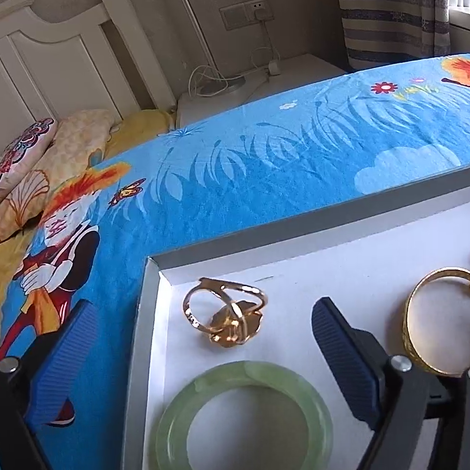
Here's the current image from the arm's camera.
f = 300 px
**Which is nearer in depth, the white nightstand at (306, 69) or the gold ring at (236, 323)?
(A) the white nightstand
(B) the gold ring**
B

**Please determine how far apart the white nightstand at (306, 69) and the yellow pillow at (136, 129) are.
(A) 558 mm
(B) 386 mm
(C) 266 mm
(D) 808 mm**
A

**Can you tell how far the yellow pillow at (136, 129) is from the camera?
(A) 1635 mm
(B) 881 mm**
B

